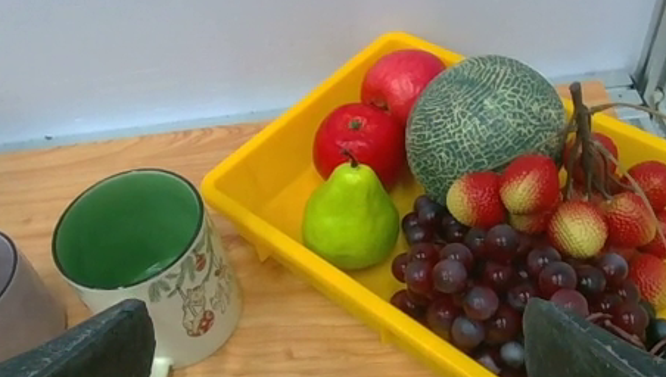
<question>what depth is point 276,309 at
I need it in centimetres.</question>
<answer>About 48.3cm</answer>
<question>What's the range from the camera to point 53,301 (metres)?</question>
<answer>About 0.479m</answer>
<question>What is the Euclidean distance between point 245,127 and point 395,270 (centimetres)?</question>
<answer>About 26.6cm</answer>
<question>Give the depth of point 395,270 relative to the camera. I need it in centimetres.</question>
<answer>About 42.8cm</answer>
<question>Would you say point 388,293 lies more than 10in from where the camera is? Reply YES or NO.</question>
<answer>YES</answer>
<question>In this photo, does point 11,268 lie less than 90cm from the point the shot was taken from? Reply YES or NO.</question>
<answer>YES</answer>
